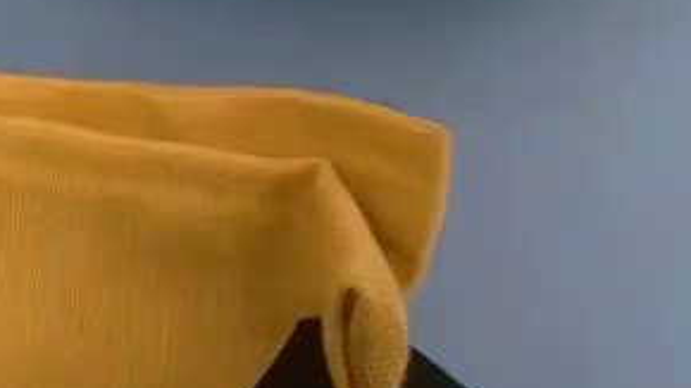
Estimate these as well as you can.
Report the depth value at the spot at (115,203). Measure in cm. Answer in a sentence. The spot at (115,203) lies at roughly 12.4 cm from the camera.
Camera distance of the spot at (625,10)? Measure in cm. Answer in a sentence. The photo places the spot at (625,10) at a depth of 19.4 cm.
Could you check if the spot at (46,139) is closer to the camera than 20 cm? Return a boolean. True
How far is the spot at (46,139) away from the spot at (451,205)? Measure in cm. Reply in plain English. Straight-line distance, the spot at (46,139) to the spot at (451,205): 8.3 cm.
